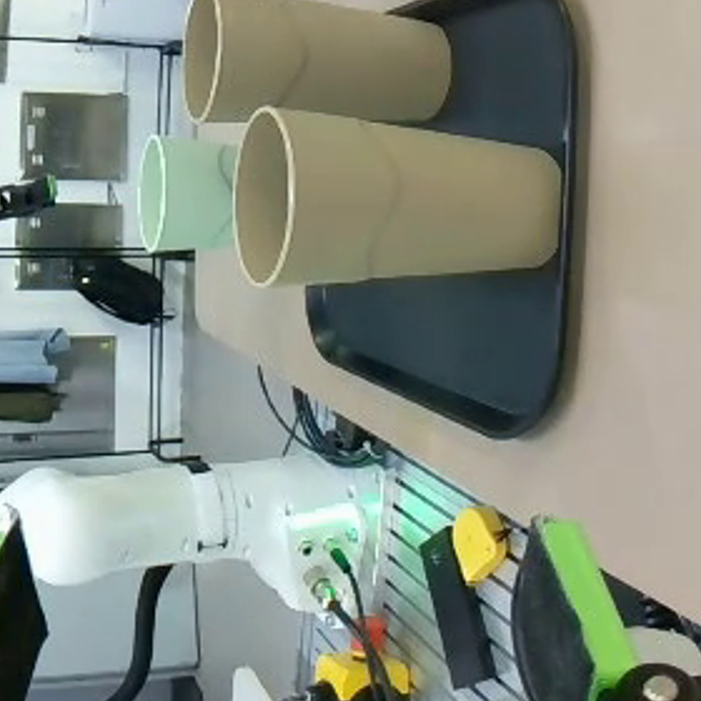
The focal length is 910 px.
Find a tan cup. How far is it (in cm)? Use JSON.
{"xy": [341, 199], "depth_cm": 39.9}
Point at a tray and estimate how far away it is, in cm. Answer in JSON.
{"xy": [469, 349], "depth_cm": 54.6}
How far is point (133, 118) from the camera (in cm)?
415.9
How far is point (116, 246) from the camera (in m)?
4.169
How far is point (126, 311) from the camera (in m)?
3.965
